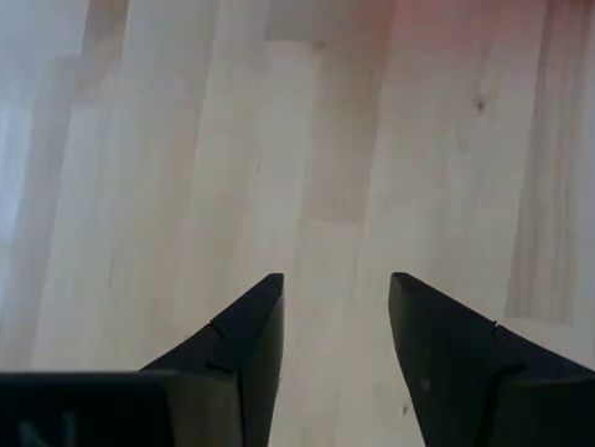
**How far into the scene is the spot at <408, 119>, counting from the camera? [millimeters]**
approximately 270 mm

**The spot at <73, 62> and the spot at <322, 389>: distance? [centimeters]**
approximately 36.0 cm

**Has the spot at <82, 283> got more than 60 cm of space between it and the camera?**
no

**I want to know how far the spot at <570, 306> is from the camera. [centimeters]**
approximately 23.2 cm

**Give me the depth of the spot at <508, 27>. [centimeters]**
approximately 25.5 cm

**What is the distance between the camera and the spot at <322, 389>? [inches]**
approximately 10.8 in

